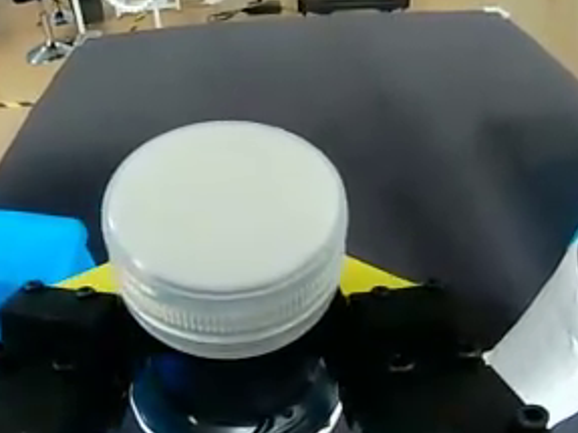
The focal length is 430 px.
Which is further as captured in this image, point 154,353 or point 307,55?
point 307,55

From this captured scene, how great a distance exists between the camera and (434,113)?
0.41 m

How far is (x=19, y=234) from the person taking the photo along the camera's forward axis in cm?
22.1

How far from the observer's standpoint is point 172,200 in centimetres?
7.5

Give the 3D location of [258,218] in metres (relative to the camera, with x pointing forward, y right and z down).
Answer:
(0.074, -0.005, 0.000)

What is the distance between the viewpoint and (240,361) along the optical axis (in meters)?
0.08

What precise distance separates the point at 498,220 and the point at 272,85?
27.4 centimetres

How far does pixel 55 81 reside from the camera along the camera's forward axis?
0.47 m

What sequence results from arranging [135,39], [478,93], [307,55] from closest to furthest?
[478,93], [307,55], [135,39]

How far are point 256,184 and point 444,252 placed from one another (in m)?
0.25

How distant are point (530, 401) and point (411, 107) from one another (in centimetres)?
32.2

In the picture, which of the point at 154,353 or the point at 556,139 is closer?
the point at 154,353

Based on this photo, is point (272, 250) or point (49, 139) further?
point (49, 139)

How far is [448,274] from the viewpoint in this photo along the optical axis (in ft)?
0.93

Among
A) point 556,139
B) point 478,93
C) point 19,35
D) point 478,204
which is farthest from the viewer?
point 19,35

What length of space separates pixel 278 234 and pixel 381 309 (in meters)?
0.03

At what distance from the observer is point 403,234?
310mm

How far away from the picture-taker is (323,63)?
479mm

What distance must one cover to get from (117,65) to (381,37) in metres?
0.35

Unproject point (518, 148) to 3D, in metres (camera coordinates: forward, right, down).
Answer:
(0.366, 0.221, -0.053)

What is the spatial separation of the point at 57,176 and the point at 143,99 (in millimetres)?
138

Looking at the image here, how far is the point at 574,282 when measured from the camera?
0.13 metres

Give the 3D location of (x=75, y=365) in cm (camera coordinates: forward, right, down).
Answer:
(7.1, -3.9, 3.1)
